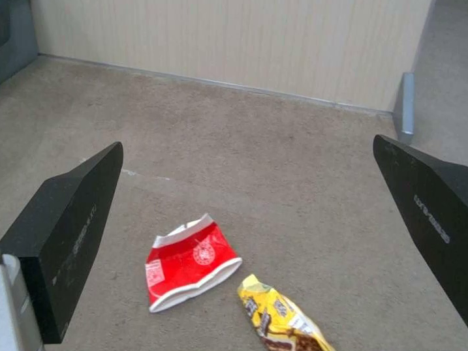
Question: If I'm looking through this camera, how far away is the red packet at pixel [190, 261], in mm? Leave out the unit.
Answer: 571

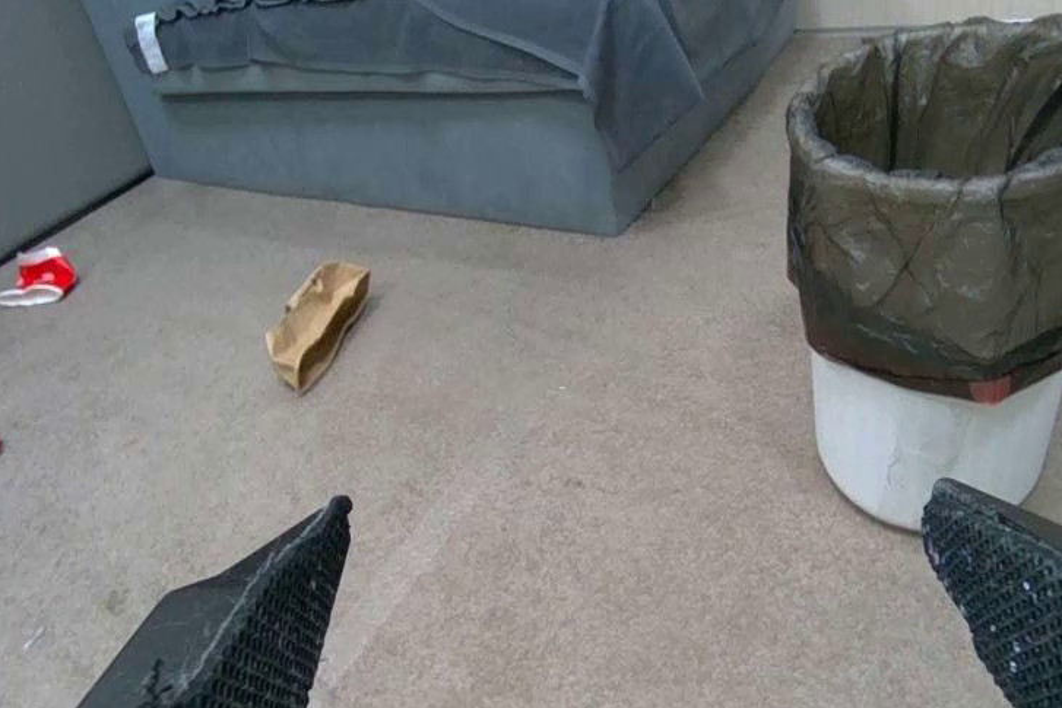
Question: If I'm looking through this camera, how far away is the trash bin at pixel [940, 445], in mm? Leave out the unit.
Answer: 585

